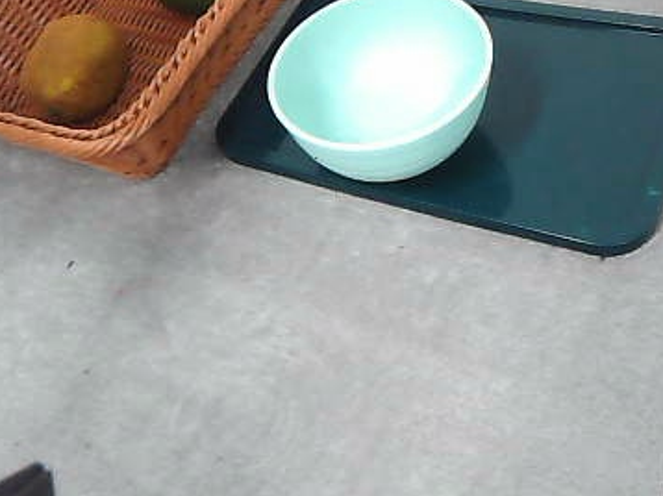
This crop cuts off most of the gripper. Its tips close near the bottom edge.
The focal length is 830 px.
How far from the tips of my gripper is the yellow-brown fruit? 44.8 cm.
